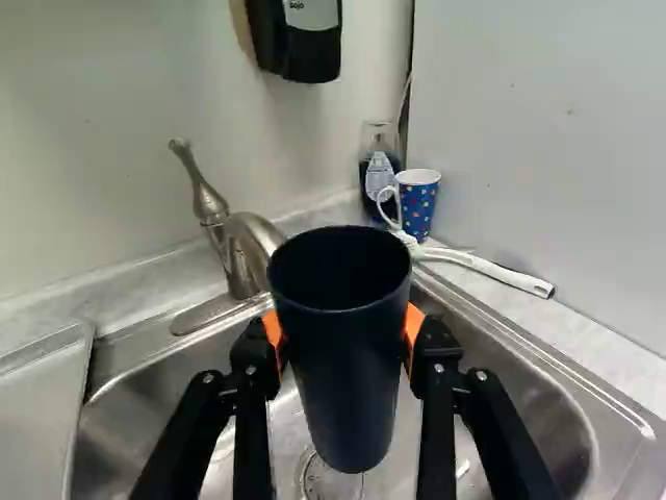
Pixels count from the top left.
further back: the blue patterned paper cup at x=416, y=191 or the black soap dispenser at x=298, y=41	the blue patterned paper cup
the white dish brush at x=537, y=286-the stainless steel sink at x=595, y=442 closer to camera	the stainless steel sink
